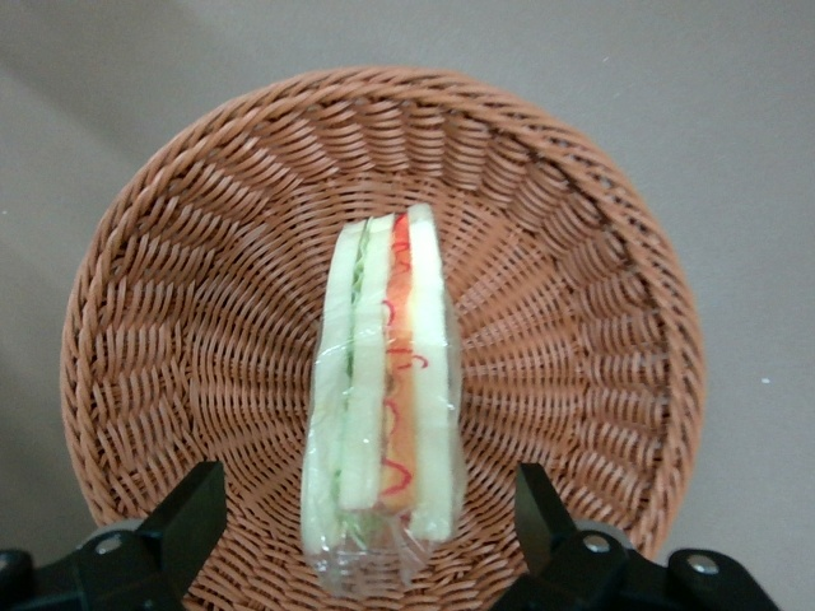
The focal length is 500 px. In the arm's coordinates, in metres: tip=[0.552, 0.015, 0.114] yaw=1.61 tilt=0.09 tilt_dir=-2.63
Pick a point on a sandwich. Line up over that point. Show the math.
Sandwich: pixel (381, 396)
Spot straight below the gripper: (374, 470)
Offset right in the image ≈ 0.002 m
Offset up in the image ≈ 0.022 m
Image right, in the arm's axes = (cos(yaw), sin(yaw)) = (cos(1.61), sin(1.61)) = (-0.039, 0.999)
Image up, in the arm's axes = (-sin(yaw), cos(yaw)) = (-0.999, -0.039)
Move = offset right · image right + offset up · image up = 0.002 · (-0.039, 0.999) + 0.022 · (-0.999, -0.039) = (-0.022, 0.001) m
Goal = tip + move = (0.552, 0.015) + (-0.022, 0.001) = (0.530, 0.016) m
Distance to move = √((-0.022)² + 0.001²) = 0.022 m
Lined up before moving (within 0.02 m)? 0.022 ≥ 0.02, so no
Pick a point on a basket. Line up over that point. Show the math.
Basket: pixel (191, 292)
Spot straight below the gripper: (374, 470)
Offset right in the image ≈ -0.108 m
Offset up in the image ≈ 0.055 m
Image right, in the arm's axes = (cos(yaw), sin(yaw)) = (cos(1.61), sin(1.61)) = (-0.039, 0.999)
Image up, in the arm's axes = (-sin(yaw), cos(yaw)) = (-0.999, -0.039)
Move = offset right · image right + offset up · image up = -0.108 · (-0.039, 0.999) + 0.055 · (-0.999, -0.039) = (-0.051, -0.110) m
Goal = tip + move = (0.552, 0.015) + (-0.051, -0.110) = (0.501, -0.095) m
Distance to move = √((-0.051)² + (-0.110)²) = 0.121 m
Lined up before moving (within 0.02 m)? 0.121 ≥ 0.02, so no
